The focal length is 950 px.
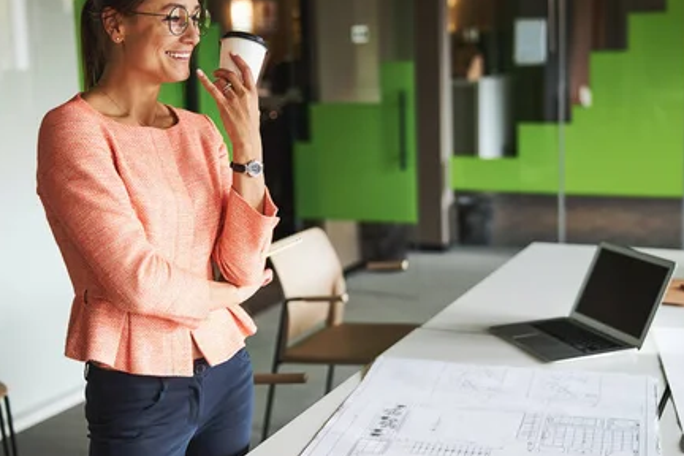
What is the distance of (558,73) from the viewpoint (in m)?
5.59

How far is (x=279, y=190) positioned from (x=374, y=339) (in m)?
2.32

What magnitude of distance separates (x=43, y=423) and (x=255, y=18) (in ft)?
8.25

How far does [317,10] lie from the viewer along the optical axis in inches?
222

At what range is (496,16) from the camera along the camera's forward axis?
224 inches

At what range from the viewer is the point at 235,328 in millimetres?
1757

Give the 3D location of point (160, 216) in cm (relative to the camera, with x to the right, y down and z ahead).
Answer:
(-31, -2, 161)

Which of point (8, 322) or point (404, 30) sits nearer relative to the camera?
point (8, 322)

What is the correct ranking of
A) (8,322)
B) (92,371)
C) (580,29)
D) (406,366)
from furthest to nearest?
(580,29)
(8,322)
(406,366)
(92,371)

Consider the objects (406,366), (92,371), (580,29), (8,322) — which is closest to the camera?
(92,371)

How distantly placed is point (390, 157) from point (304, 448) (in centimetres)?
433

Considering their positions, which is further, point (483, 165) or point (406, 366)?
point (483, 165)

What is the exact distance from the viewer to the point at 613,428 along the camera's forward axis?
5.69ft

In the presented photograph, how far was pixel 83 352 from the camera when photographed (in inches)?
62.3

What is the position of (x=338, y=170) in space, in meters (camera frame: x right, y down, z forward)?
(-0.03, -0.36, 5.85)

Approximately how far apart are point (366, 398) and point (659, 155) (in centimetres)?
401

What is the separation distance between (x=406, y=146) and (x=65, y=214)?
14.8 ft

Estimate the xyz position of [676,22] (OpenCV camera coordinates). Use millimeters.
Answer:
(1830, -1123, 5255)

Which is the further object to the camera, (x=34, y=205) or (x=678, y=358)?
(x=34, y=205)

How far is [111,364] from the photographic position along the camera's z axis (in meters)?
1.57

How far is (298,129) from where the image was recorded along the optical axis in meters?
5.75

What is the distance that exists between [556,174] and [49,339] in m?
3.14

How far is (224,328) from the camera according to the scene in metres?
1.71
